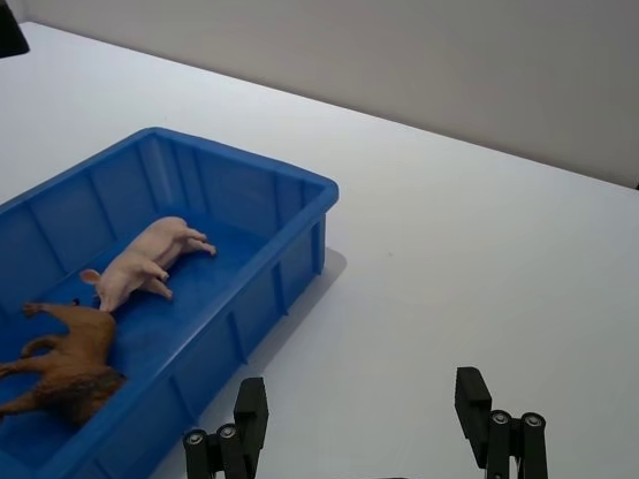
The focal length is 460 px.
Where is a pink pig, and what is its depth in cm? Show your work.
Location: (138, 268)
Edges: (100, 302), (201, 233)
Span in the image = √((201 − 100)² + (302 − 233)²) = 122 px
Actual span ≈ 8.6 cm
Distance = focal length × actual span ÷ span in the image = 460 × 8.6 ÷ 122 = 32.4 cm
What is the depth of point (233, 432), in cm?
14.5
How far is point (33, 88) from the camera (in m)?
0.57
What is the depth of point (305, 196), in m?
0.33
